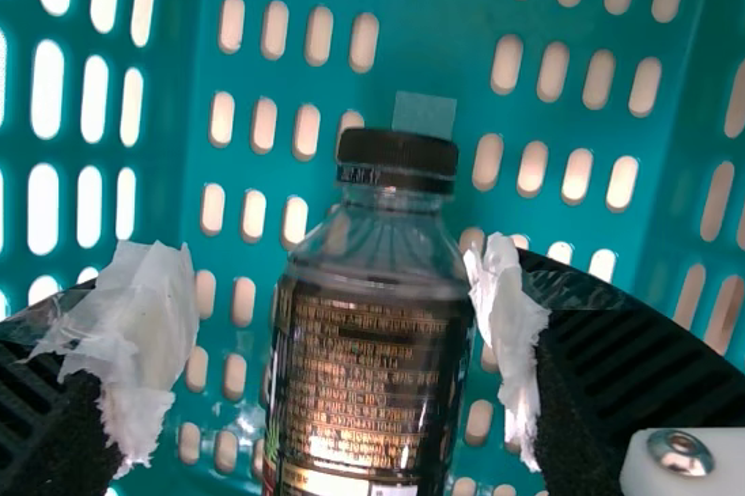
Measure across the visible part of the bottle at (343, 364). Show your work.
True span ~ 6.1 cm
Edge pixels: (272, 359), (466, 374)
Span in the image = sqrt((466 - 272)**2 + (374 - 359)**2) = 195 px
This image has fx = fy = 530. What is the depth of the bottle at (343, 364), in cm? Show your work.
Distance = focal length * true span / span in the image = 530 * 6.1 / 195 = 16.6 cm
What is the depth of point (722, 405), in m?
0.079
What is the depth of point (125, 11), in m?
0.176
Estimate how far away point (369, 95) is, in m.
0.209
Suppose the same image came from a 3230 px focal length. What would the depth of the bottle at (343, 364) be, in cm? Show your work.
Distance = focal length * true span / span in the image = 3230 * 6.1 / 195 = 101.0 cm
